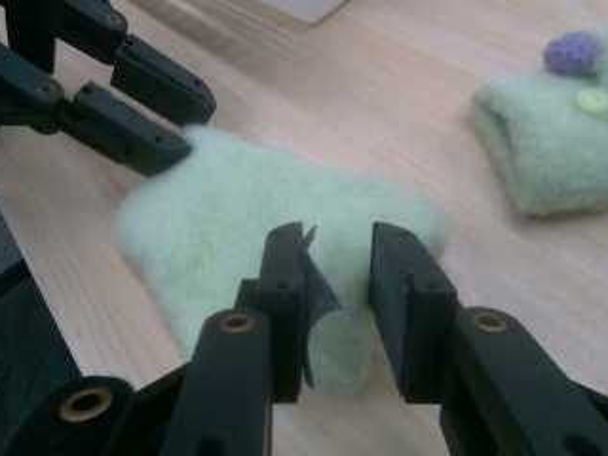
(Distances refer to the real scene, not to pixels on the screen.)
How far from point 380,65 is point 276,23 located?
0.070m

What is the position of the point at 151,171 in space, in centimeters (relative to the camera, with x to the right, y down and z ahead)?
(-5.8, -2.1, 15.7)

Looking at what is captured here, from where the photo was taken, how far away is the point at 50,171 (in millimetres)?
202

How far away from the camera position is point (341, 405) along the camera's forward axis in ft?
0.393

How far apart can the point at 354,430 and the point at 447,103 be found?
12.7 centimetres

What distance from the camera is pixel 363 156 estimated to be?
16.4 cm

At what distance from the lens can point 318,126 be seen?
17.7 cm

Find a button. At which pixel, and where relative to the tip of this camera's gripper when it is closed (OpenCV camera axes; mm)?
(593, 101), offset (85, -47, 19)

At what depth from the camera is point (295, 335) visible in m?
0.071

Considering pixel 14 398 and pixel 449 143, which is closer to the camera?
pixel 449 143

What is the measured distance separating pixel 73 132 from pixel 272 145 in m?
0.076

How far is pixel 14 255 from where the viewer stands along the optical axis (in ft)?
3.266

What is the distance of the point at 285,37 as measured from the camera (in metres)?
0.213

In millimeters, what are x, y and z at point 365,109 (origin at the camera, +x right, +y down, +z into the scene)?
(26, -51, 176)

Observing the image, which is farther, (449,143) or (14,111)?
(449,143)

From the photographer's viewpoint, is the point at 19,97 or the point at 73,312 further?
the point at 73,312

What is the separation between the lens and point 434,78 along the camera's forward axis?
0.577 ft

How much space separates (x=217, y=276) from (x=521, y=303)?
0.297 feet
